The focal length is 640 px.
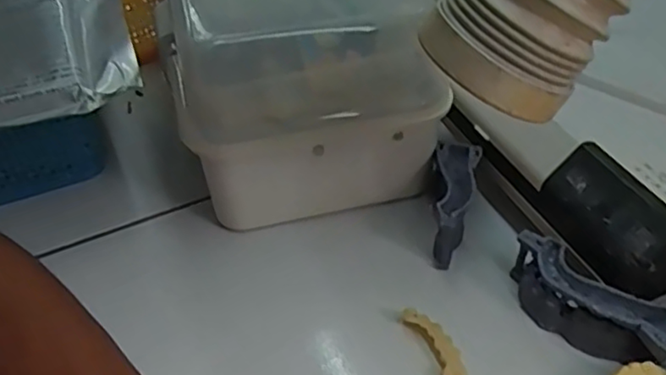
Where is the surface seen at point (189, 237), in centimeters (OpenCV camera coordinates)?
(-8.8, 3.1, 39.2)

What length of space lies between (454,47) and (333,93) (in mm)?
111

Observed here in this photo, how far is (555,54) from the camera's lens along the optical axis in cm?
22.7

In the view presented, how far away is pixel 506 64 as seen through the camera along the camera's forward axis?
23.0cm

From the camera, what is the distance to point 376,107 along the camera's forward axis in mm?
351

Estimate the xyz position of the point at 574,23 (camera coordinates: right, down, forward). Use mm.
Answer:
(83, -57, 226)

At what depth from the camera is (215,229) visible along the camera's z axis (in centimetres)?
39.3

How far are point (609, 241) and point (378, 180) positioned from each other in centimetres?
13.3

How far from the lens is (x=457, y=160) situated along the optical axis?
38.8cm

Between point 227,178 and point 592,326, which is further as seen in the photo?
point 227,178

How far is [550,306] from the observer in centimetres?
33.0

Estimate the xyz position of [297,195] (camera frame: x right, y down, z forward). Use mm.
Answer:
(-21, 5, 381)

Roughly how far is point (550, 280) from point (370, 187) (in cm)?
11.7

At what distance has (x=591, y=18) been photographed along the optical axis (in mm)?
225

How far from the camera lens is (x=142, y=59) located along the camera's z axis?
1.710ft

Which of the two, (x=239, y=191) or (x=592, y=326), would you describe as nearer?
(x=592, y=326)

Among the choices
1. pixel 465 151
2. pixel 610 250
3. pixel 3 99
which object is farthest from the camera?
pixel 465 151

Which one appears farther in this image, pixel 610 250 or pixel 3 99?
pixel 3 99

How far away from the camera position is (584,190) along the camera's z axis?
1.087ft

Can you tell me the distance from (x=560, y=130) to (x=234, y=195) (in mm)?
182

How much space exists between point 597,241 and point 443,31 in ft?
0.484

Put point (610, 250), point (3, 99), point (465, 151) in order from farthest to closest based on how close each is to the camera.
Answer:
point (465, 151) > point (3, 99) > point (610, 250)

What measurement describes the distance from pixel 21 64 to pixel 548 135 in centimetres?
29.6
